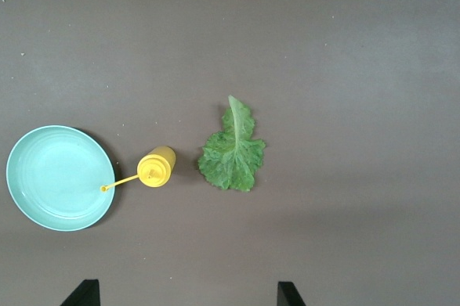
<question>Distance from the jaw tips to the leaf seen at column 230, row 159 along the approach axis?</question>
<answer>393 mm</answer>
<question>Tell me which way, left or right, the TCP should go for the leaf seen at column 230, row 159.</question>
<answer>Right</answer>
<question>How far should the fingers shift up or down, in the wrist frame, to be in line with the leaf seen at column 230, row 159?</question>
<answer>49 mm up</answer>
